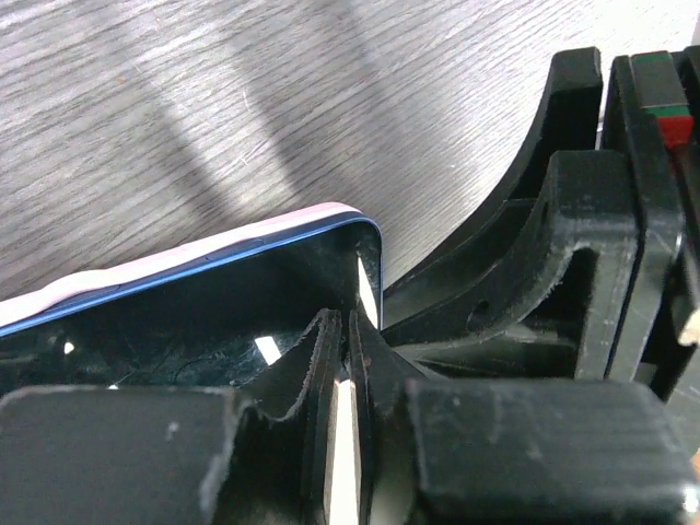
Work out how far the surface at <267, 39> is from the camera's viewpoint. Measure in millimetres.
Maybe 125 millimetres.
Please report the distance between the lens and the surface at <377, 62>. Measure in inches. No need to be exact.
Roughly 6 inches from the viewpoint.
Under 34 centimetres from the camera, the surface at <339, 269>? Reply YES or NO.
YES
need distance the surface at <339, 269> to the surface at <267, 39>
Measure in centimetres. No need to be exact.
It's about 8 centimetres.
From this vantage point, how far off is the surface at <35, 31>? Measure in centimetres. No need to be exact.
Depth: 10 centimetres.
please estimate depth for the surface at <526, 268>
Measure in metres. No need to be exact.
Looks like 0.09 metres.
